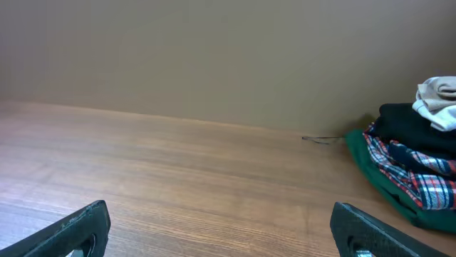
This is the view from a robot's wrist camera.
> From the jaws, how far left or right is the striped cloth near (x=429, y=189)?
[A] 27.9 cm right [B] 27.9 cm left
[A] 27.9 cm right
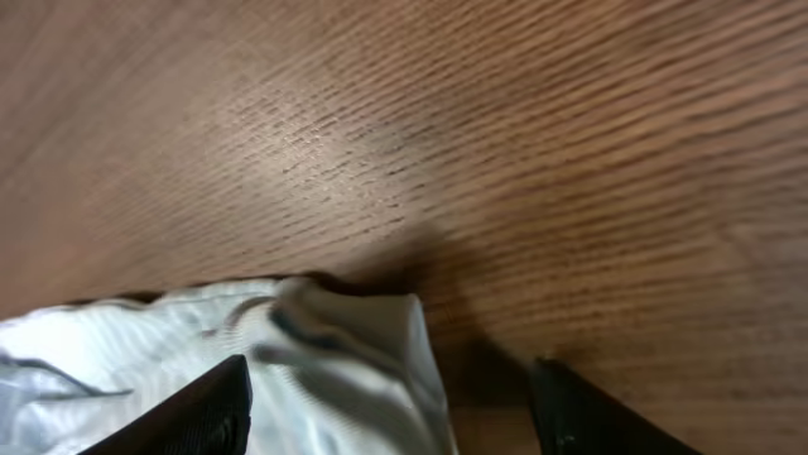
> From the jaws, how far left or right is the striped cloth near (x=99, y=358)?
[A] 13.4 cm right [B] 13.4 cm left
[B] 13.4 cm left
